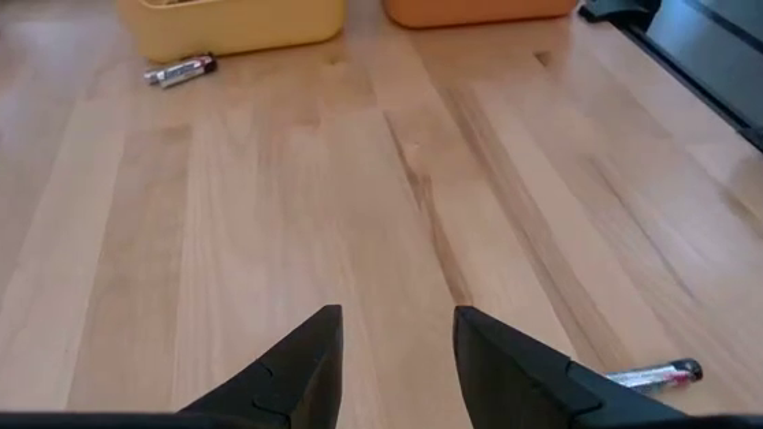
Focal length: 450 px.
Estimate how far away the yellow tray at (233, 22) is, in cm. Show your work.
Actual size ≈ 17.2 cm
Opposite edges: (130, 32), (339, 32)
Apparent size = 339 − 130 = 209 px
Distance from the camera = focal length × actual size ÷ apparent size = 450 × 17.2 ÷ 209 = 37.0 cm
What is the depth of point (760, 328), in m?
0.211
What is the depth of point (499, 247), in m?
0.246
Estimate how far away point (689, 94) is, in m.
0.327
